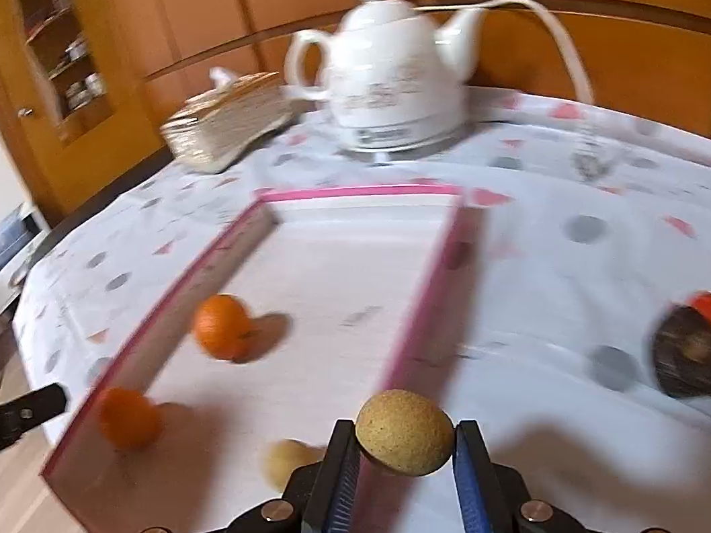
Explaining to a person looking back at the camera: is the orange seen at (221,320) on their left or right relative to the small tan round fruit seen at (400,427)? Right.
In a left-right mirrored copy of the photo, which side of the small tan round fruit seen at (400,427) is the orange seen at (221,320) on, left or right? Right.
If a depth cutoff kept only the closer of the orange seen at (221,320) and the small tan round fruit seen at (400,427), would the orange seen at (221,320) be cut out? Yes.
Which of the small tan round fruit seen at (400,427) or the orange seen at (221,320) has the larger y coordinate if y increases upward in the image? The orange.
